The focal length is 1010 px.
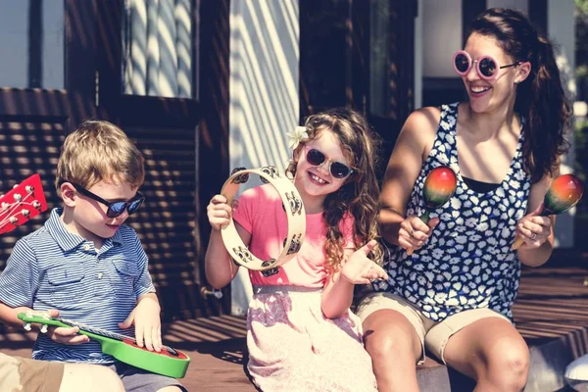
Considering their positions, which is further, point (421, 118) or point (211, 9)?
point (211, 9)

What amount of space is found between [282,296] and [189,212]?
2.14m

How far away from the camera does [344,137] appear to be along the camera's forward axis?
11.4 ft

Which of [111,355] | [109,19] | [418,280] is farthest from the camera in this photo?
[109,19]

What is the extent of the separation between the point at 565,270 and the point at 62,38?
4576 millimetres

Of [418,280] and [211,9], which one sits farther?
[211,9]

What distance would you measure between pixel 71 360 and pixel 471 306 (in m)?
1.53

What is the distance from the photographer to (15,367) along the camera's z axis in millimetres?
2811

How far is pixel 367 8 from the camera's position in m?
6.66

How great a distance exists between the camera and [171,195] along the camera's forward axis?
5398 millimetres

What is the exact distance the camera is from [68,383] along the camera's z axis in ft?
9.21

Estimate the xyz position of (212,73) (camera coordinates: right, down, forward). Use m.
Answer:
(-0.45, -0.67, 5.48)

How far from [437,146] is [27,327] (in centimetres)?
171

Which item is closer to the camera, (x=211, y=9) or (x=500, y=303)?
(x=500, y=303)

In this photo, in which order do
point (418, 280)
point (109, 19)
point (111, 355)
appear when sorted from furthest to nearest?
point (109, 19), point (418, 280), point (111, 355)

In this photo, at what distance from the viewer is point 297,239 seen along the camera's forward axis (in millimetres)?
3248

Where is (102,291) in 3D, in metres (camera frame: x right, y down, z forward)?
(-0.58, 0.29, 3.07)

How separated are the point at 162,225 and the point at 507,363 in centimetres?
245

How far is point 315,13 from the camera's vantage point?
19.9 ft

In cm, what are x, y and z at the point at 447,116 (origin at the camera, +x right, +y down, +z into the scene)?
(59, -31, 386)

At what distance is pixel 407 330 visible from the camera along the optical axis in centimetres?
350

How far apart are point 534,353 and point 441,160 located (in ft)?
3.62

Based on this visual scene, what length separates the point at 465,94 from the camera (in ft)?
32.4
